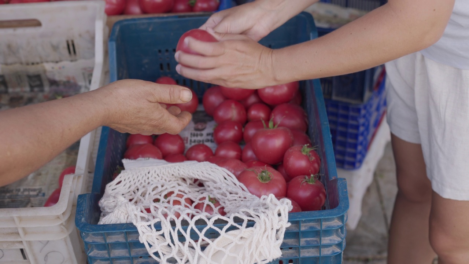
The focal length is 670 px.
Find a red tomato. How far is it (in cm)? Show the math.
Location: (263, 181)
Endpoints: (239, 175), (286, 187)
Span in pixels = √((286 − 239)² + (187 − 175)²) = 49 px
True span ≈ 8.0 cm
Distance = focal length × true span / span in pixels = 670 × 8.0 / 49 = 109.4 cm
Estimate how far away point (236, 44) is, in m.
1.061
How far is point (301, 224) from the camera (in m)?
0.961
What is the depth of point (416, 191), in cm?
131.8
